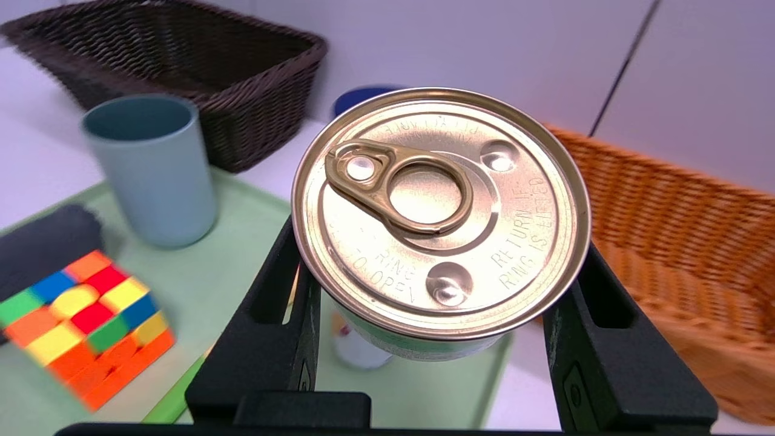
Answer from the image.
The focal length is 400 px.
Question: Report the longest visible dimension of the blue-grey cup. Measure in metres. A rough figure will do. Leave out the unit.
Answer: 0.12

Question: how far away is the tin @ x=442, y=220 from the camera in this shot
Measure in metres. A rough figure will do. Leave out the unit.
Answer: 0.10

